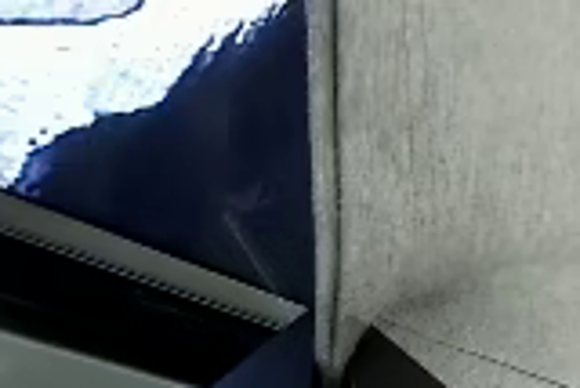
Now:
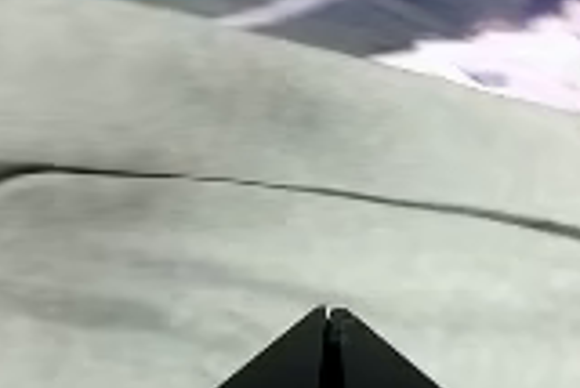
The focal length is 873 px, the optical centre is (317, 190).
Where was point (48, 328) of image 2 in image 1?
out of view
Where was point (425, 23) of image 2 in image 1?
out of view
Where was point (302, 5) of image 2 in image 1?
out of view
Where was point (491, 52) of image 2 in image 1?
out of view
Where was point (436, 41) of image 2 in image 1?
out of view
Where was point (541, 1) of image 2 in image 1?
out of view
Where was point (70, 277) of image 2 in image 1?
out of view
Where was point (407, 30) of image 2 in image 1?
out of view
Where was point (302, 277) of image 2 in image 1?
out of view
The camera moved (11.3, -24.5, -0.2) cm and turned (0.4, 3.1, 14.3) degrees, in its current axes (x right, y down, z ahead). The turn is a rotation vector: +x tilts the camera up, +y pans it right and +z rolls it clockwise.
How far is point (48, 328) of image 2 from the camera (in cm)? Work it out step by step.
Same point in image 1: out of view, so can't triangulate
Estimated depth: about 25.6 cm
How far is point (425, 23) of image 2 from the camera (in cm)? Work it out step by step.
Same point in image 1: out of view, so can't triangulate
Estimated depth: about 30.1 cm
